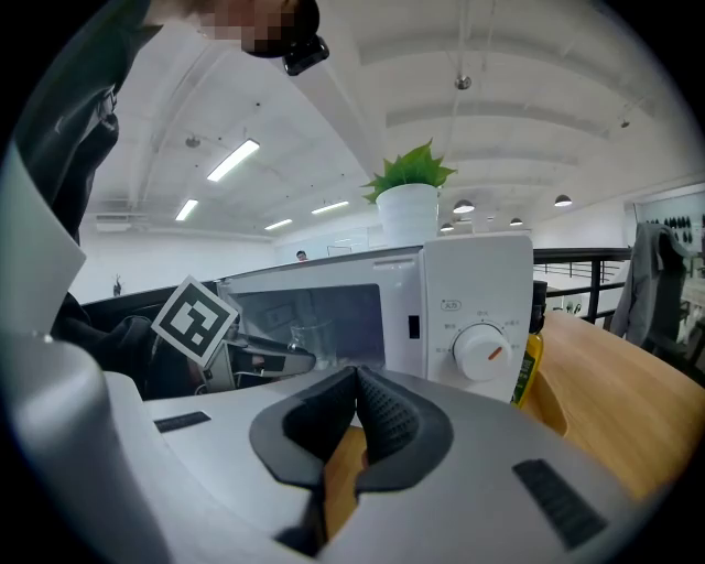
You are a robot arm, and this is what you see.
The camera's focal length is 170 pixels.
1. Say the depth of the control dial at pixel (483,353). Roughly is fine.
Its depth is about 9 centimeters.
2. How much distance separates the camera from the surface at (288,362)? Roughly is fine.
About 19 centimeters.
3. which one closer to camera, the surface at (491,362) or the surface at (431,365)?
The surface at (491,362) is nearer the lens.
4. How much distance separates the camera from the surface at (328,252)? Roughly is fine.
548 centimeters or so.
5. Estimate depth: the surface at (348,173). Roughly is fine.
It's 409 centimeters away.
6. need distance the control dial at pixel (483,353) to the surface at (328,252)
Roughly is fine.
My estimate is 558 centimeters.
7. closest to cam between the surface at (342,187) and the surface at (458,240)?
Pretty sure it's the surface at (458,240).
